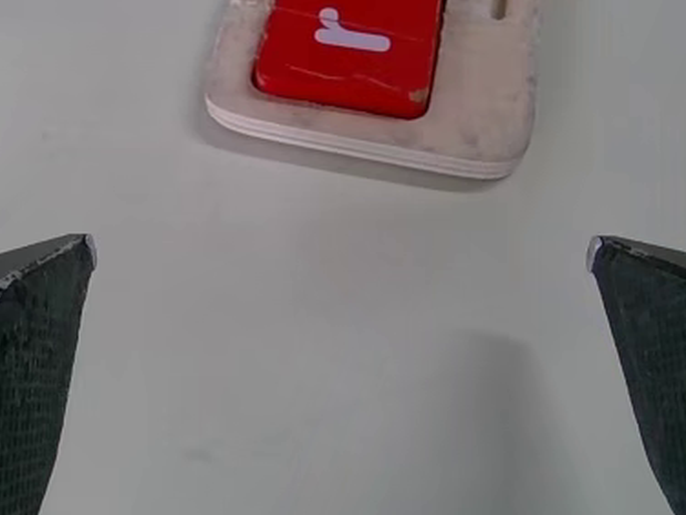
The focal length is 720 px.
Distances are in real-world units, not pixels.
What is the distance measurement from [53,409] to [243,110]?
6.5cm

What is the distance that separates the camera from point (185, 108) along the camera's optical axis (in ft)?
0.44

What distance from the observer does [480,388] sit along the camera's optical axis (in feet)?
0.39

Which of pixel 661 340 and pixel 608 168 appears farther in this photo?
pixel 608 168

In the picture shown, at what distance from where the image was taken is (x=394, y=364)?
12.1 cm

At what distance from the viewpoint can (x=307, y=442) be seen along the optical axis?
0.12m

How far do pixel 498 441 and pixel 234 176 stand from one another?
6.3 cm

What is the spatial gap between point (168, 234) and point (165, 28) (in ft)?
0.15

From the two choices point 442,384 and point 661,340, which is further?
point 442,384

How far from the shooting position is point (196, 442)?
0.11 meters

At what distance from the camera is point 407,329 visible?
0.12 meters

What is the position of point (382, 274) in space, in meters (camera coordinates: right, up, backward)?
(0.006, -0.003, -0.125)

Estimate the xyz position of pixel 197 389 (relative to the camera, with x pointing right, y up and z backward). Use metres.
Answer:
(-0.023, -0.021, -0.116)

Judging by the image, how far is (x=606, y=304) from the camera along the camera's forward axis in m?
0.10

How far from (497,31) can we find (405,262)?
4.8 centimetres

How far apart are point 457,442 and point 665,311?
0.04 m

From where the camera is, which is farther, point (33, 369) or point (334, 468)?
point (334, 468)

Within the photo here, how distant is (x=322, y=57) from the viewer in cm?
12.8

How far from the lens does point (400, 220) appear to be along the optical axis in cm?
12.7

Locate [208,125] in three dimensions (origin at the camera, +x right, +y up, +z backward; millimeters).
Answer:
(-25, 25, -133)

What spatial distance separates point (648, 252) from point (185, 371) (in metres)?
0.07
